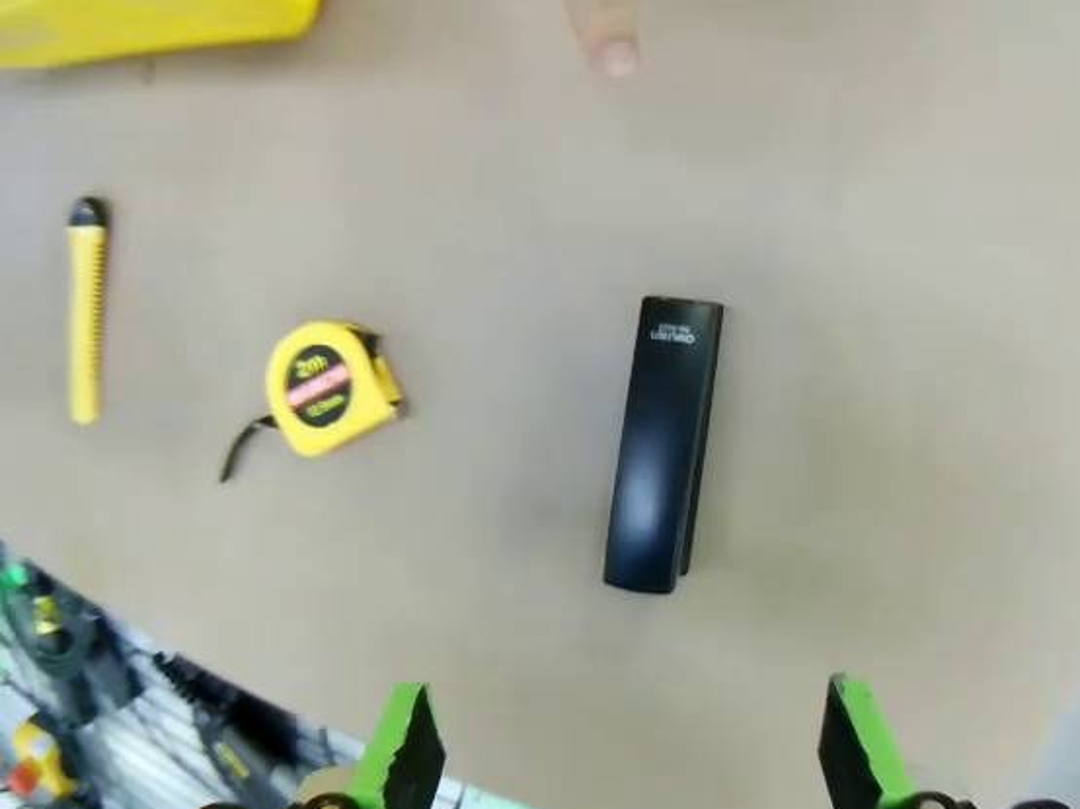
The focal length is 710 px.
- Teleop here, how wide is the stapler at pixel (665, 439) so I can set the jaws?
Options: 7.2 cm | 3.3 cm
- 3.3 cm
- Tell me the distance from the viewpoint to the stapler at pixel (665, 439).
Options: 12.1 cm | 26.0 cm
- 26.0 cm
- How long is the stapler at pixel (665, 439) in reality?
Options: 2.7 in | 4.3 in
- 4.3 in
